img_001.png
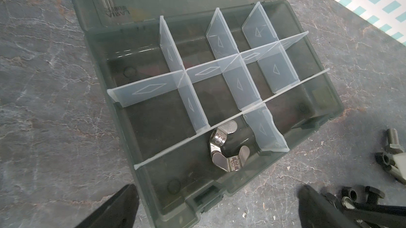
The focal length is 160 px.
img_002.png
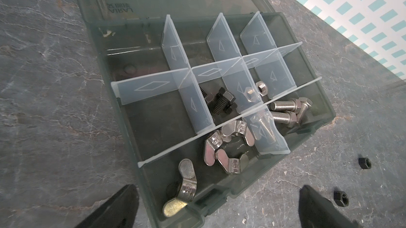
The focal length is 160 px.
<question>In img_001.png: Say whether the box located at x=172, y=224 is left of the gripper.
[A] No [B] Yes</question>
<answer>[B]</answer>
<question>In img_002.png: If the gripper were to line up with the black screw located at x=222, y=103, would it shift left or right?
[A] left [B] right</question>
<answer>[B]</answer>
